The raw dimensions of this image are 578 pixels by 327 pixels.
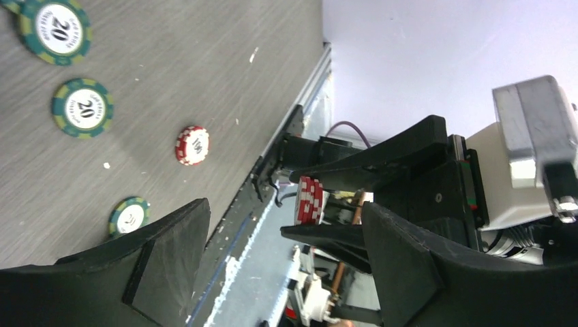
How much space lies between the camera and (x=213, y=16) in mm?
293

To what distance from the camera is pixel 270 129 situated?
489 millimetres

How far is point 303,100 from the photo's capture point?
600mm

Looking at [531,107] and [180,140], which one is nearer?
[531,107]

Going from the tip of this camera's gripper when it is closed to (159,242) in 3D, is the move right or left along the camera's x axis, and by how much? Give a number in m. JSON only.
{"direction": "left", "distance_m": 0.037}

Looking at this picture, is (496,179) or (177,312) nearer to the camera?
(177,312)

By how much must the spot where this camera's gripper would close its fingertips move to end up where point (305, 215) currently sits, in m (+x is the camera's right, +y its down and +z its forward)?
(0.015, 0.019, 0.062)

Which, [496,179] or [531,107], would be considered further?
[496,179]

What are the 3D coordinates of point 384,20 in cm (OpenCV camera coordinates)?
(19.6, -29.7, 60.2)

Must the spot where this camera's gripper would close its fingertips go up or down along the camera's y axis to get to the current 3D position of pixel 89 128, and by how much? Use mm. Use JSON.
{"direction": "up", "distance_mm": 43}

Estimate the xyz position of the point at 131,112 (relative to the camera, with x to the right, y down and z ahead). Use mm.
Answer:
(-125, -41, 231)

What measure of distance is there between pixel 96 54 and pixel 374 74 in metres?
0.63

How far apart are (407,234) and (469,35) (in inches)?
24.58

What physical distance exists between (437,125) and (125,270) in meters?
0.18

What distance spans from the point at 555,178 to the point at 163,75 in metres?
0.27

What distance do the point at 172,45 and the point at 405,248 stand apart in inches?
9.79

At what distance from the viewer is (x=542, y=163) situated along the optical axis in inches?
4.62

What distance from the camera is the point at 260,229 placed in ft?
1.79

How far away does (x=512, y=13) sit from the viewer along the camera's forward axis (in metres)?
0.51

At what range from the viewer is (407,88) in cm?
69.8

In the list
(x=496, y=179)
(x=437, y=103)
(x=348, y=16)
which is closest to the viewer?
(x=496, y=179)

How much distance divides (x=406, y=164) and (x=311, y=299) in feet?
3.20

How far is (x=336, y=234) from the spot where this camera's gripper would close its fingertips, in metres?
0.07

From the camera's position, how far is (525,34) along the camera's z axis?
20.73 inches

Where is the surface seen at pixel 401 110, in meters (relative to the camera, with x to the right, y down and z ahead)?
(0.287, -0.137, 0.753)

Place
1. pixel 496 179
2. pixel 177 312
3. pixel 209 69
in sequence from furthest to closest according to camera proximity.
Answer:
pixel 209 69 → pixel 496 179 → pixel 177 312

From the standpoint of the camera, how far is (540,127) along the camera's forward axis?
120mm
